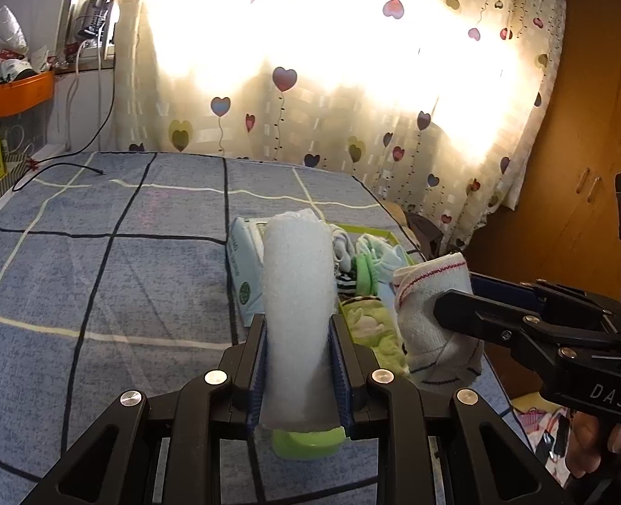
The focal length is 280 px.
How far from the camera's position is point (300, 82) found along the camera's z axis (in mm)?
609

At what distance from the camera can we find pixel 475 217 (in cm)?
92.7

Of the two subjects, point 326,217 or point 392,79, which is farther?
point 392,79

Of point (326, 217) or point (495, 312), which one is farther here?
point (326, 217)

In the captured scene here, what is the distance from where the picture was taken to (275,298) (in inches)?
4.45

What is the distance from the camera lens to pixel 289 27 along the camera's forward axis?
0.520 meters

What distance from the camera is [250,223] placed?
0.330 meters

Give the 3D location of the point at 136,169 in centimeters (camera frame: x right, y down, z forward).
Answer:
(-33.8, -16.3, 46.2)

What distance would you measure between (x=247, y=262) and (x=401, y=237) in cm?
32.5

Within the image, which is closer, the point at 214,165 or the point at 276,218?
the point at 276,218

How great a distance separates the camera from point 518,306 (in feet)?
0.425

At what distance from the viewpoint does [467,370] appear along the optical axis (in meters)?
0.118

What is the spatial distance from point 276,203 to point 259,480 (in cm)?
42.9

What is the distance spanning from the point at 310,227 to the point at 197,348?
7.26 inches

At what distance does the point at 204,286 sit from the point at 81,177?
1.221 feet

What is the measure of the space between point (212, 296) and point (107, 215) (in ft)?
0.734

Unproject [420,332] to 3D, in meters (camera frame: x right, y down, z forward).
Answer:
(0.056, 0.040, 0.131)

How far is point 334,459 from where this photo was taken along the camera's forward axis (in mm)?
197

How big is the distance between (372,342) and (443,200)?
85.0 centimetres

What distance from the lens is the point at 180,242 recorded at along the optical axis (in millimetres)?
344

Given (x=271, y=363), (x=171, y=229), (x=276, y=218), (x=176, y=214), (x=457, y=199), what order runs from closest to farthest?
(x=271, y=363)
(x=276, y=218)
(x=171, y=229)
(x=176, y=214)
(x=457, y=199)

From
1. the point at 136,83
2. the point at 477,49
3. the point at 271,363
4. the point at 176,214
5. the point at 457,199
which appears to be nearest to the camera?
the point at 271,363

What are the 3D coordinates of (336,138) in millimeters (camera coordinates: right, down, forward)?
(72, -310, 728)
